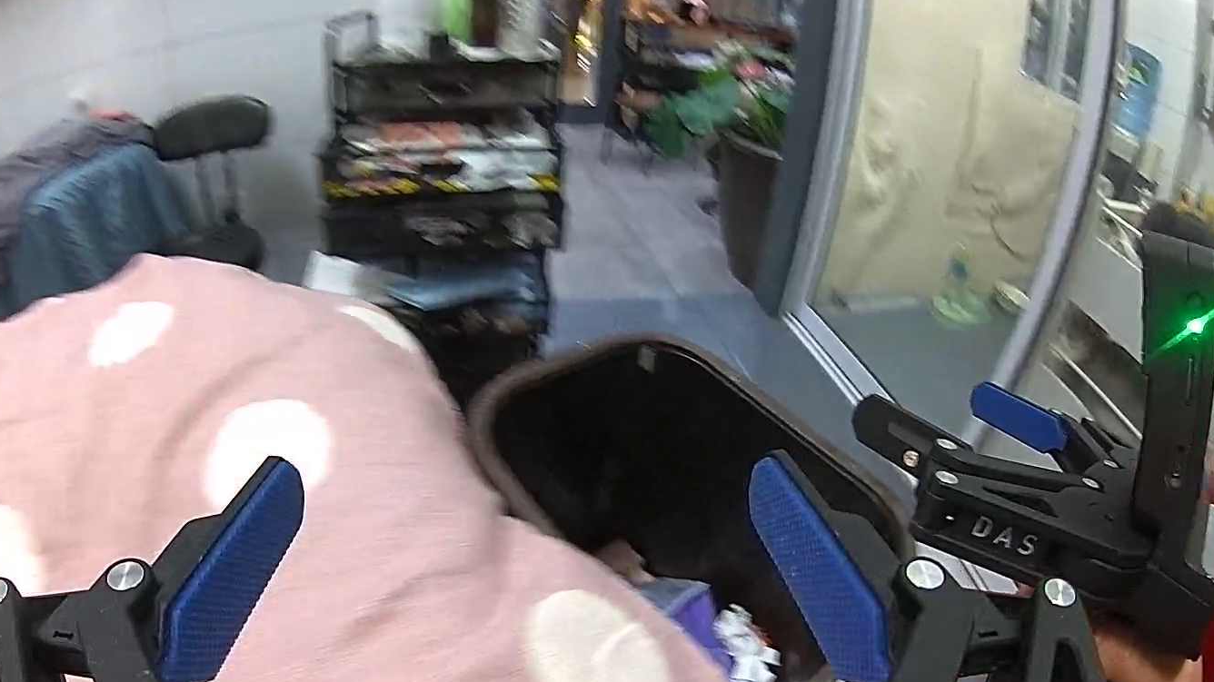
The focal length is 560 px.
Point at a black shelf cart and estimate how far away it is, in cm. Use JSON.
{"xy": [416, 213], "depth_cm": 72.4}
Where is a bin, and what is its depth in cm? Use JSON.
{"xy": [633, 439], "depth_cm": 49.0}
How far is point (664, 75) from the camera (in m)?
3.598
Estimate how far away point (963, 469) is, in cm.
12.0
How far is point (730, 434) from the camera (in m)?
0.414
